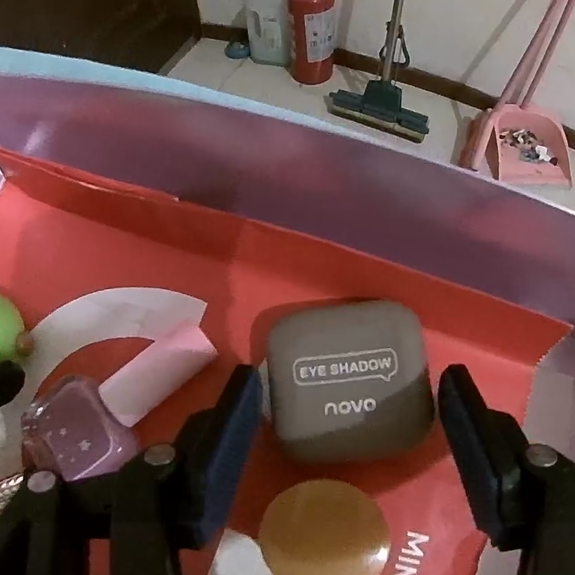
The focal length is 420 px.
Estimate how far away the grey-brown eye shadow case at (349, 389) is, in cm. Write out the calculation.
True span ~ 4.8 cm
Edge pixels: (339, 302), (358, 461)
Span in pixels = sqrt((358 - 339)**2 + (461 - 302)**2) = 160 px
Depth = focal length * true span / span in pixels = 420 * 4.8 / 160 = 12.6 cm
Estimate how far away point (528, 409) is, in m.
0.138
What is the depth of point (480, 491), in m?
0.075
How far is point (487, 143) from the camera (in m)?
1.031
